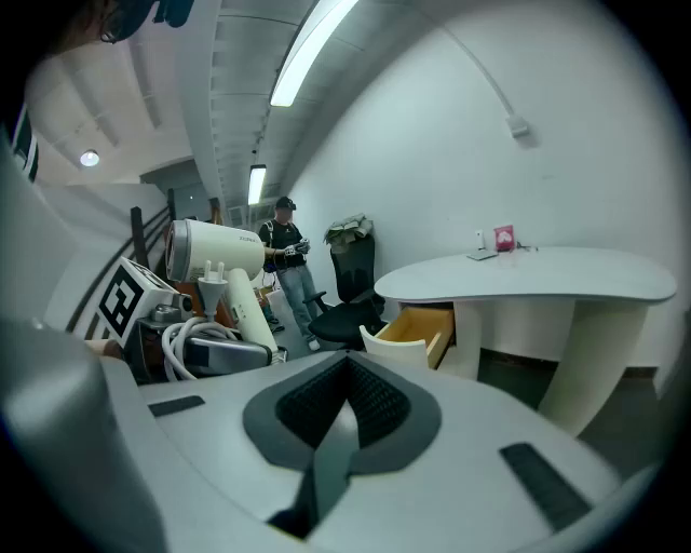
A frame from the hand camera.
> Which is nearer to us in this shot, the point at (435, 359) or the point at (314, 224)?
The point at (435, 359).
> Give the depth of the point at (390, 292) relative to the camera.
0.626 m.
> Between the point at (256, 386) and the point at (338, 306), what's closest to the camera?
The point at (256, 386).
